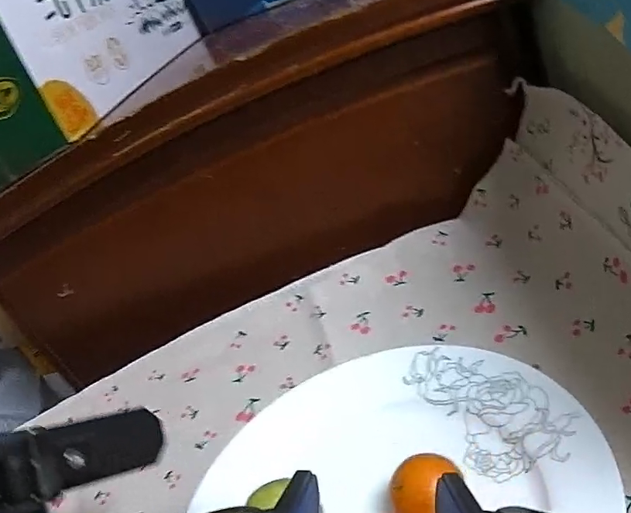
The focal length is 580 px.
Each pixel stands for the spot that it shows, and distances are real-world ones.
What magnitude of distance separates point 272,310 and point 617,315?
22.9cm

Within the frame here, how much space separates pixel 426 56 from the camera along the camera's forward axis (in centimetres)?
34.9

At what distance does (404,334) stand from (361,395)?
56mm

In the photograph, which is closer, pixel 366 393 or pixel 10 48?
pixel 366 393

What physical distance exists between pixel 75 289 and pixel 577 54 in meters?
0.394

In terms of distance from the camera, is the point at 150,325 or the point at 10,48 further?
the point at 150,325

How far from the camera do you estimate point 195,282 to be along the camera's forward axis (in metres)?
0.440

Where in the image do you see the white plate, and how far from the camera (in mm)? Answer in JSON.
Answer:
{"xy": [581, 449], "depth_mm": 209}

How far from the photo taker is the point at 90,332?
18.28 inches

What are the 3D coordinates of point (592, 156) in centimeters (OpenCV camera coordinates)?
(14.0, -5.6, 27.1)

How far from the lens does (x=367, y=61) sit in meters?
0.351

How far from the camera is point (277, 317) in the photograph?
0.393 meters

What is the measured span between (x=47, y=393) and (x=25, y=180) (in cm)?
40.2

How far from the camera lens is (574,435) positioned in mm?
217

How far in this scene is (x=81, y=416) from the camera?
0.399 metres

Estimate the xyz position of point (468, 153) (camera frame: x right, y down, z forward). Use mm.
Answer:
(103, -73, 384)

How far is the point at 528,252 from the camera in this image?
33.4cm

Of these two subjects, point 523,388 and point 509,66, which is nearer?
point 523,388
